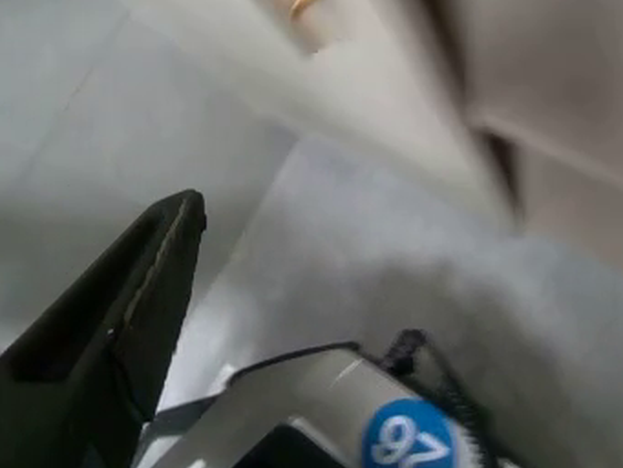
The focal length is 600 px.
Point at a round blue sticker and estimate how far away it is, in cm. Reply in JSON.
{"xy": [410, 448], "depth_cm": 55.8}
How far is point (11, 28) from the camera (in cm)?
56.9
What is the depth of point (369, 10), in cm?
29.6
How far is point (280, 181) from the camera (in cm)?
98.6
